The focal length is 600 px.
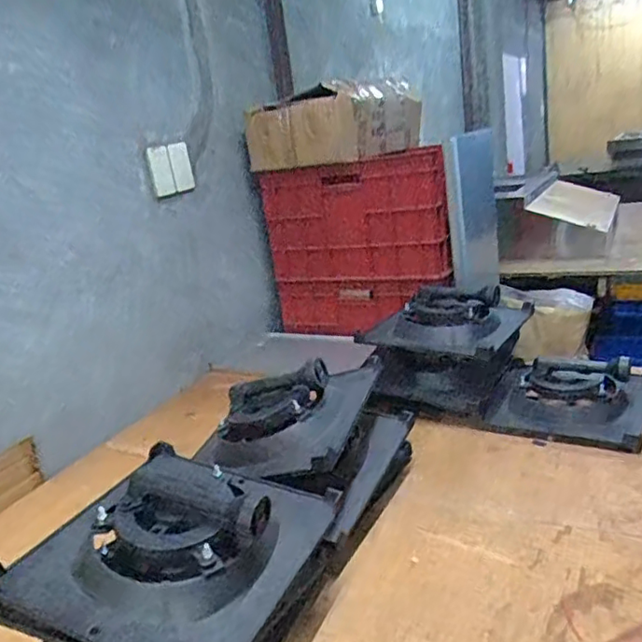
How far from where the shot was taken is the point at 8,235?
1.13 meters

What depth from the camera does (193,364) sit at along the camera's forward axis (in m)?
1.56

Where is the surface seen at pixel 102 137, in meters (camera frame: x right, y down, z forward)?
(-0.480, -0.402, 1.304)

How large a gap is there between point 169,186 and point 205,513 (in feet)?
3.37

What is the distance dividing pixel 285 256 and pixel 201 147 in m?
0.40

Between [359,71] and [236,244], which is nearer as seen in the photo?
[236,244]

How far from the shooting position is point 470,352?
1.21 m

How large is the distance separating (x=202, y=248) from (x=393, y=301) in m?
0.55

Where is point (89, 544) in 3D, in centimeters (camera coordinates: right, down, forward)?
(-25.7, 24.8, 66.1)

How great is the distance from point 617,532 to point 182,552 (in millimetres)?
596

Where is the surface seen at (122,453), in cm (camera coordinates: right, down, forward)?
(-40.4, 26.9, 121.2)

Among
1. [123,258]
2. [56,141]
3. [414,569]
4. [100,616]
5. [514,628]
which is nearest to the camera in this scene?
[100,616]

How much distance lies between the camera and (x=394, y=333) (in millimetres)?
1205

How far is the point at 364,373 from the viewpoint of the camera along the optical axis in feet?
3.35

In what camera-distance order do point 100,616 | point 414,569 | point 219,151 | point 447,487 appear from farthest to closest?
point 219,151
point 447,487
point 414,569
point 100,616

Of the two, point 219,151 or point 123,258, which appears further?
point 219,151

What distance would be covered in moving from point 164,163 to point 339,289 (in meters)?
0.60

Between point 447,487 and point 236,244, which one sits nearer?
point 447,487

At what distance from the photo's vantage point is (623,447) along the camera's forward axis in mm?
1016

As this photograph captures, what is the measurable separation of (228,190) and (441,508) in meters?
1.09

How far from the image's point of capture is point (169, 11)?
142.1cm

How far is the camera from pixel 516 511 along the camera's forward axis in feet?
2.99

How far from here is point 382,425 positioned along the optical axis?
40.98 inches
